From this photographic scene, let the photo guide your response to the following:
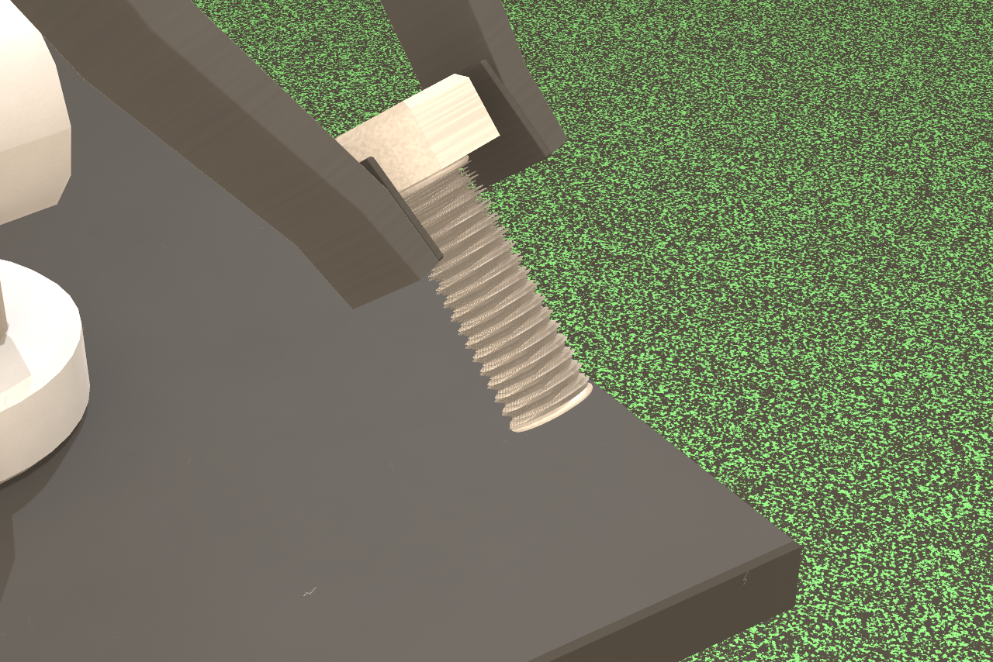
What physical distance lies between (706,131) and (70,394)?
7.640ft

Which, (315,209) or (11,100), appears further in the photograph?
(11,100)

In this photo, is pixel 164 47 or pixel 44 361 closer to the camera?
pixel 164 47

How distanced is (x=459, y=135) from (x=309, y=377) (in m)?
0.344

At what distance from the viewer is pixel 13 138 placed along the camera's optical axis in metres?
0.609

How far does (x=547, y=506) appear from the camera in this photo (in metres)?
0.639

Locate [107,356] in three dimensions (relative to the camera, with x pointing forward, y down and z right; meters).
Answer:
(0.717, 0.010, -0.149)

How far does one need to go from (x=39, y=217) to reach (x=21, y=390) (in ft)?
0.619

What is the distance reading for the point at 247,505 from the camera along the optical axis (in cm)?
63.9

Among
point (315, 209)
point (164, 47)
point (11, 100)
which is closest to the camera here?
point (164, 47)

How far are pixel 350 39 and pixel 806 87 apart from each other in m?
0.778

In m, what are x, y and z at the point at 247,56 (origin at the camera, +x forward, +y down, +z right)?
(0.347, -0.051, -0.046)

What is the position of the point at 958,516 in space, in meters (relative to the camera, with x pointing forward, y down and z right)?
(2.098, 0.207, 0.516)

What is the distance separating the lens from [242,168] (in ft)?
1.178

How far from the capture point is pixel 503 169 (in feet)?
1.312

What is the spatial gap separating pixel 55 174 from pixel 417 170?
0.294 metres

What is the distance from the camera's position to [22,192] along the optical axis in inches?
24.59

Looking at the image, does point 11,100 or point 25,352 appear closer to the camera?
point 11,100

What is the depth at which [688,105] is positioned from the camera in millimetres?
2998

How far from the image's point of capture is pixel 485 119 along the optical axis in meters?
0.377

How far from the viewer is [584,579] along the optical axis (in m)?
0.606

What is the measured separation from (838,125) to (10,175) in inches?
95.97

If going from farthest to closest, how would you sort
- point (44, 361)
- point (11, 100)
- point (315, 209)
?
1. point (44, 361)
2. point (11, 100)
3. point (315, 209)
